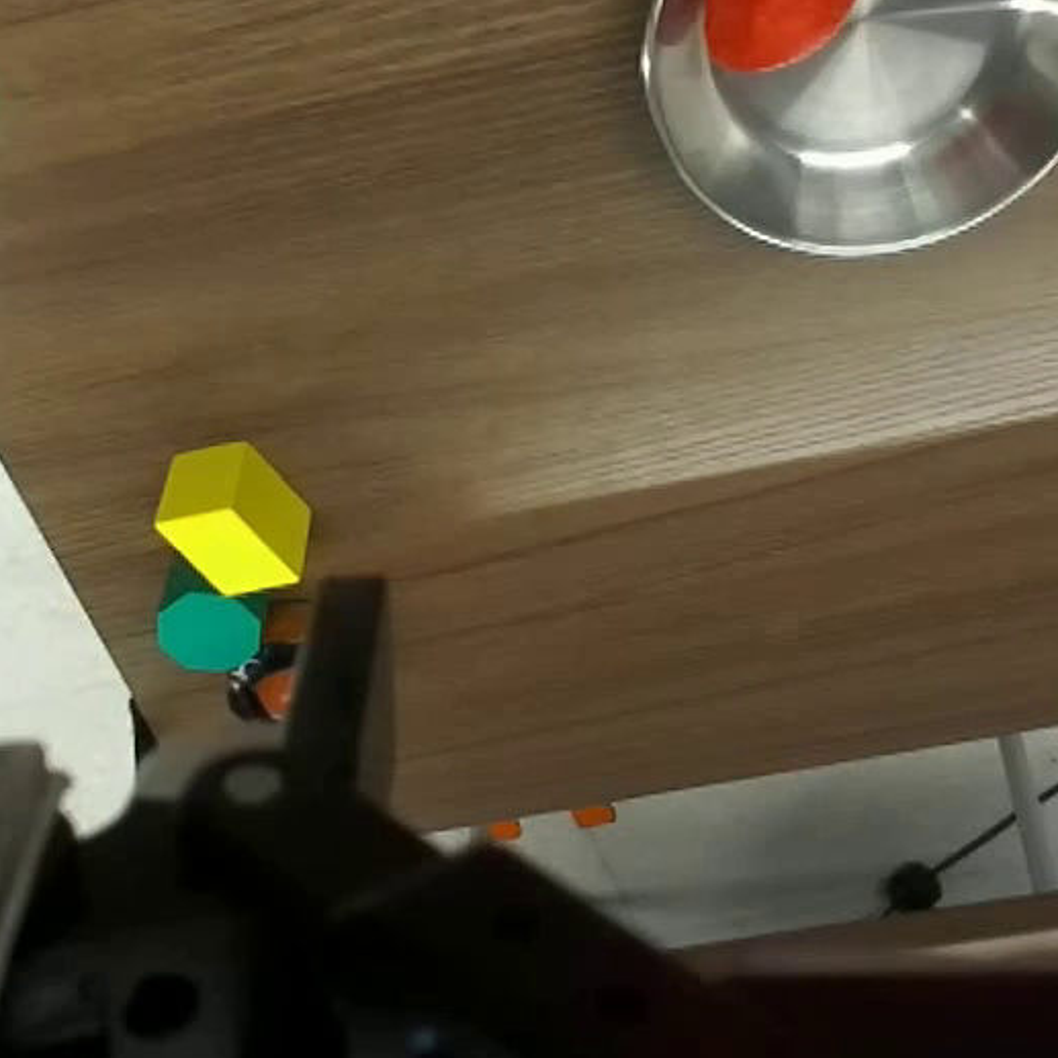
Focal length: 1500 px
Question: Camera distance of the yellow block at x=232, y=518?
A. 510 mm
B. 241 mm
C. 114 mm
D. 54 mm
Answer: A

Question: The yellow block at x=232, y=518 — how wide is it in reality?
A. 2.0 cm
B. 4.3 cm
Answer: B

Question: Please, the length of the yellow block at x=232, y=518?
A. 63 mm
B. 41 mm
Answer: A

